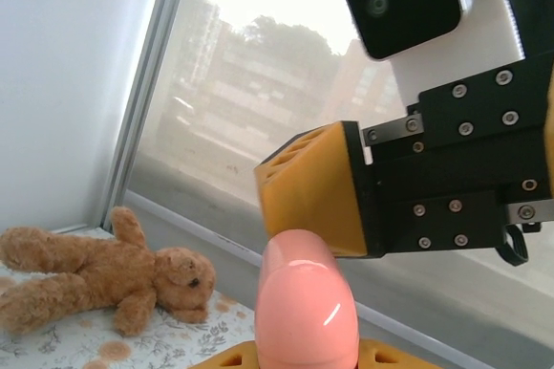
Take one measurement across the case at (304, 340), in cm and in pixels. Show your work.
Real size ≈ 2.0 cm
Endpoints: (255, 340), (358, 340)
Size in the image = 358 − 255 = 103 px
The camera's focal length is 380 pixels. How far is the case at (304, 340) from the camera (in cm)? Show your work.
Distance = focal length × real size ÷ size in the image = 380 × 2.0 ÷ 103 = 7.4 cm
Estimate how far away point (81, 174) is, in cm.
77.1
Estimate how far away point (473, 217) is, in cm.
15.1
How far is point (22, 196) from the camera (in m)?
0.66
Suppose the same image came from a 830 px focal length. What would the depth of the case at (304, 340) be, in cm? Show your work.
Distance = focal length × real size ÷ size in the image = 830 × 2.0 ÷ 103 = 16.1 cm
